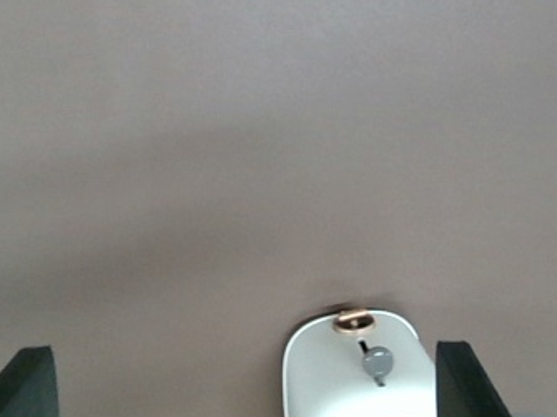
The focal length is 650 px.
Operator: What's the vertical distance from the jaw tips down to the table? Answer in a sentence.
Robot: I'd estimate 44.6 centimeters.
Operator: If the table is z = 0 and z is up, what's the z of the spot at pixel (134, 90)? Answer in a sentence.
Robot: It's 0.0 centimeters up.
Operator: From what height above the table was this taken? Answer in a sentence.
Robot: The camera is at 60.2 centimeters.
